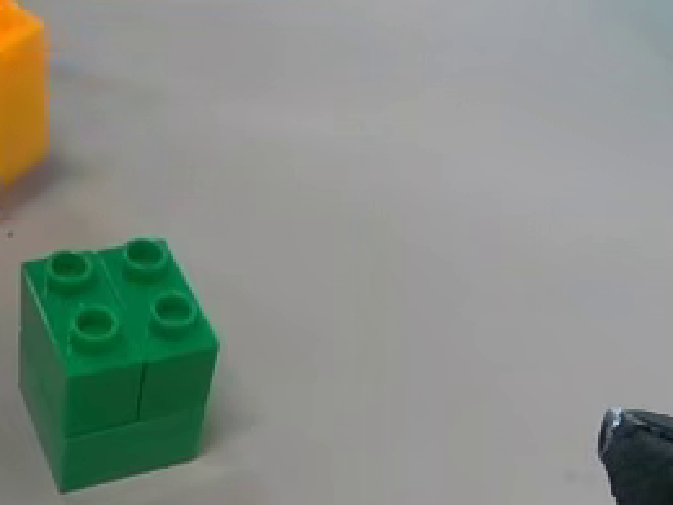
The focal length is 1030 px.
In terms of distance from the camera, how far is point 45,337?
182 millimetres

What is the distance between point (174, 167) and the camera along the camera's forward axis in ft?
0.884

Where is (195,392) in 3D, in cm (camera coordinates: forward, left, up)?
(19.2, 2.7, -2.7)

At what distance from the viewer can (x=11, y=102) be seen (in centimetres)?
23.3

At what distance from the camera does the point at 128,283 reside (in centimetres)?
19.1

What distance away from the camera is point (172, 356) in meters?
0.182

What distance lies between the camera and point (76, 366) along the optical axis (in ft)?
0.571

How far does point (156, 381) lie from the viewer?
0.185 meters

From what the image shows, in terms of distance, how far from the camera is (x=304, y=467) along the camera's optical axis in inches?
8.40

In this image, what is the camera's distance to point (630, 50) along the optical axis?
0.386 meters
